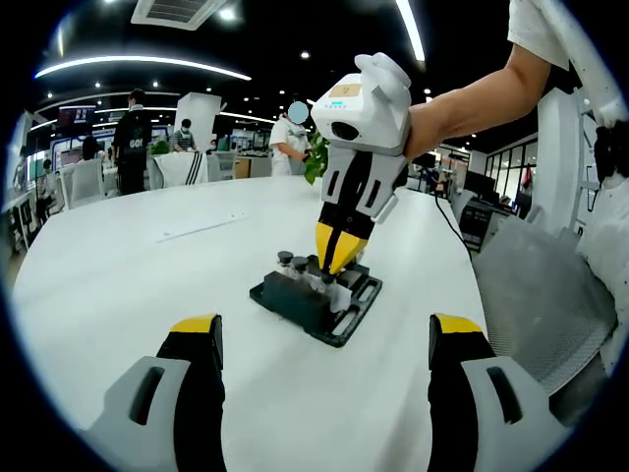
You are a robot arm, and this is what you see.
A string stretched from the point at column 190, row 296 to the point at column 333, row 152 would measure 26.4 centimetres.
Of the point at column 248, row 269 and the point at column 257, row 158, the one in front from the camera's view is the point at column 248, row 269.
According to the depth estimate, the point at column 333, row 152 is 21.0 centimetres from the camera.
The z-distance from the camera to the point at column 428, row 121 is 17.7 centimetres.
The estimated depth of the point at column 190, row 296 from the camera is 23.9 centimetres.
